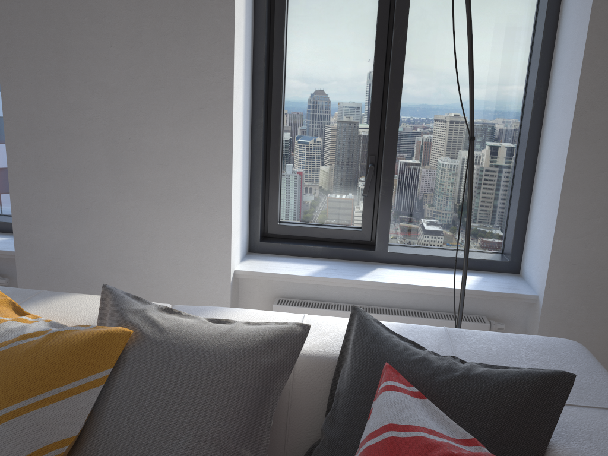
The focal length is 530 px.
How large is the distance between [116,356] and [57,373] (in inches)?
4.9

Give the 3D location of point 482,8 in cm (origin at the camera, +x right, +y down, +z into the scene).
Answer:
(79, -98, 234)

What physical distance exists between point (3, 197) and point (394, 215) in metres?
2.08

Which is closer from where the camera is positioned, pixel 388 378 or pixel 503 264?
pixel 388 378

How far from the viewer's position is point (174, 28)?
207 centimetres

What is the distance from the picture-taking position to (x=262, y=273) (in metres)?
2.33

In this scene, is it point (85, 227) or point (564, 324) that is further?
point (85, 227)

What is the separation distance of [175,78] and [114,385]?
52.6 inches

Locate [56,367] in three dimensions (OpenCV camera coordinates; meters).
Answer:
(-0.54, 0.31, 1.16)

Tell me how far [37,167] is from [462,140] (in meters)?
1.92

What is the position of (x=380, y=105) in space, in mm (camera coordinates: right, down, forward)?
(357, -569, 2444)

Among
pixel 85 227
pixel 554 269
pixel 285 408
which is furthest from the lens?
pixel 85 227

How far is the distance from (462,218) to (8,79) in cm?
212

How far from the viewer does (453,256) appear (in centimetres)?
251

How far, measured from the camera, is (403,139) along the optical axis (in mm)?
2515

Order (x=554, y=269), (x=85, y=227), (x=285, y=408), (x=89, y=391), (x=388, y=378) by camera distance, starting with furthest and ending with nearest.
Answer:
(x=85, y=227), (x=554, y=269), (x=285, y=408), (x=89, y=391), (x=388, y=378)

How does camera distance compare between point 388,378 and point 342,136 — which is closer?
point 388,378

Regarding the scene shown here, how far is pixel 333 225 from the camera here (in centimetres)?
265

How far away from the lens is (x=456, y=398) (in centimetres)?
105

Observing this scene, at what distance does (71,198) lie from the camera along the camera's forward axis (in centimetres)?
229

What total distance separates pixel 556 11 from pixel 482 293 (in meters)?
1.22

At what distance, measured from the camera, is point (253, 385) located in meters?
1.20

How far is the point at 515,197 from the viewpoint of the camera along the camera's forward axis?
8.05 feet
